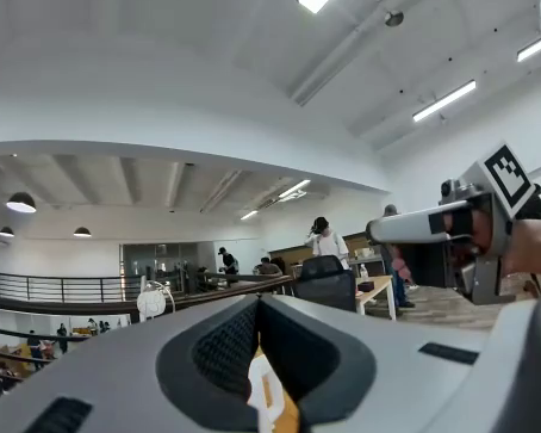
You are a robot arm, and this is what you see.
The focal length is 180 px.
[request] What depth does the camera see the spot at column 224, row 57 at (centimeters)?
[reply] Approximately 187.4 centimeters.
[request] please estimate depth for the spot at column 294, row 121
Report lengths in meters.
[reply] Approximately 2.433 meters.
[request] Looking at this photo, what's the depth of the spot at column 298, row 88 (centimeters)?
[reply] Approximately 241.0 centimeters.
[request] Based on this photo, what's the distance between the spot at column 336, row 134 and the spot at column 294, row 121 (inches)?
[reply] Approximately 42.6 inches.
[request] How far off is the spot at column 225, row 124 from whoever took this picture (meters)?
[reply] Approximately 1.709 meters.
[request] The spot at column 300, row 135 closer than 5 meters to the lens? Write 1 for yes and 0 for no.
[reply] 1
